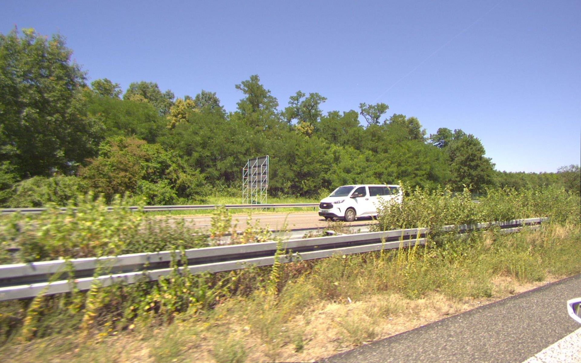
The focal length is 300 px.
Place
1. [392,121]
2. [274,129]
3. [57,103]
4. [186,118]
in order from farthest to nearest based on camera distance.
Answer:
[392,121]
[274,129]
[186,118]
[57,103]

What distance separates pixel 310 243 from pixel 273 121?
4948 centimetres

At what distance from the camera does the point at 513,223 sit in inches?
292

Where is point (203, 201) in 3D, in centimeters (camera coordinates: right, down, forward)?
(-788, 154, 2640)

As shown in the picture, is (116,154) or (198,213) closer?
(198,213)

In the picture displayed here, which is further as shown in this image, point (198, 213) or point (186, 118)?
point (186, 118)

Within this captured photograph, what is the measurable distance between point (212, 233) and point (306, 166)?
34038mm

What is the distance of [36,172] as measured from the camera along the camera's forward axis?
2158cm

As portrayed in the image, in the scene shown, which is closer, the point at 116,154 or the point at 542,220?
the point at 542,220

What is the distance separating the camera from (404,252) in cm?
480

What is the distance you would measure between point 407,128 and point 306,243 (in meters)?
75.2

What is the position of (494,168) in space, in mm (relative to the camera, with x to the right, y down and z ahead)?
(40570, -3014, 59870)

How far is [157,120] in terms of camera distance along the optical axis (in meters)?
33.8

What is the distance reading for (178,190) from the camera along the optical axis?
26.1 m

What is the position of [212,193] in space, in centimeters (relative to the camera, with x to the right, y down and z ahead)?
(-919, 106, 3403)

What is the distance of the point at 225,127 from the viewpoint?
1483 inches

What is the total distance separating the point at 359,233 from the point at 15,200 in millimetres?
22980

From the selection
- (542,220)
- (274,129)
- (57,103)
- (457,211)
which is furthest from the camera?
(274,129)

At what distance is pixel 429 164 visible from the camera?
48.2m

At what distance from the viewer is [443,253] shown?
190 inches

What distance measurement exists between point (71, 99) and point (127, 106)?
9.68 metres

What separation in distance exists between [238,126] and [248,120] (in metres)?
11.9

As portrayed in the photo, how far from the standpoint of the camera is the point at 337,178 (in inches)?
1537
